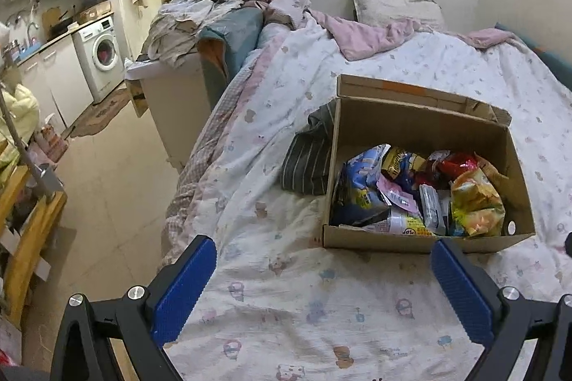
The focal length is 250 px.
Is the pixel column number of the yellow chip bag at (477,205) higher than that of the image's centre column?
yes
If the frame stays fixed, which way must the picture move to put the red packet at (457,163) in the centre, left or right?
left
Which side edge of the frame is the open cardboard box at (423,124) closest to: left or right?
right
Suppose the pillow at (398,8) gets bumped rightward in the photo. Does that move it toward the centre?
no
